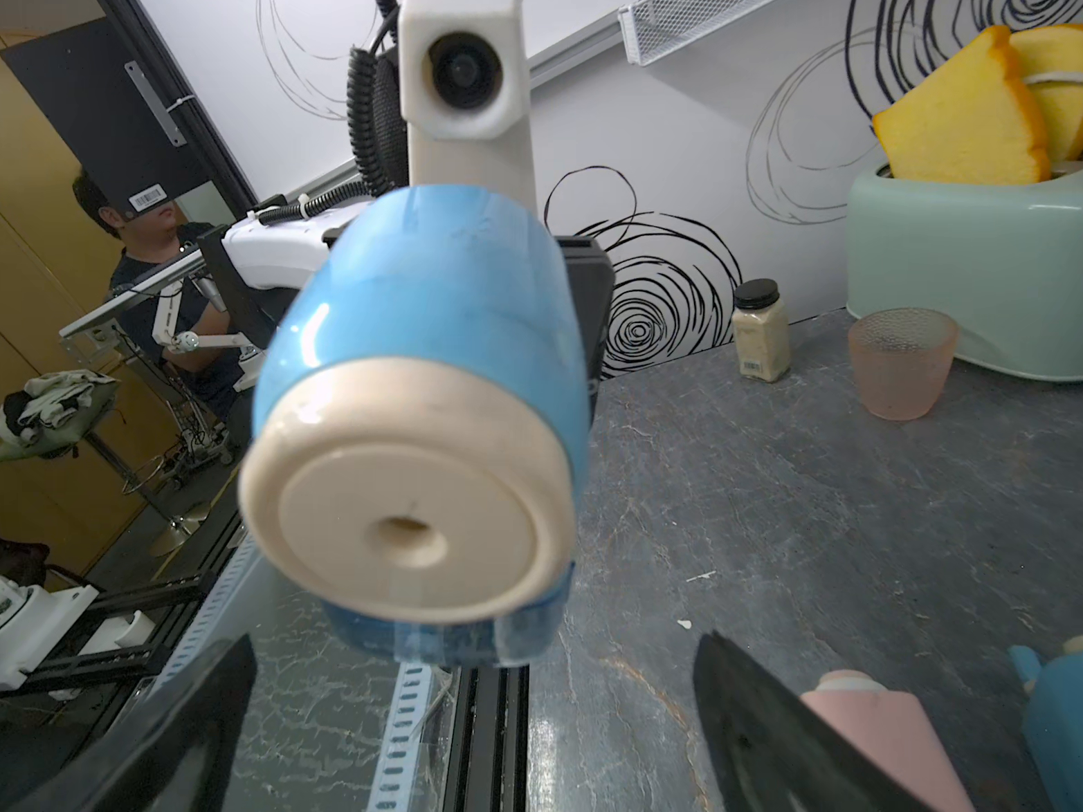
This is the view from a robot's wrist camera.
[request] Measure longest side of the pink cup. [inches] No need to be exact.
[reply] 4
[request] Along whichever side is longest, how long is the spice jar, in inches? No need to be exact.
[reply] 5
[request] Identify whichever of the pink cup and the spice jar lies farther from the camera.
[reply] spice jar
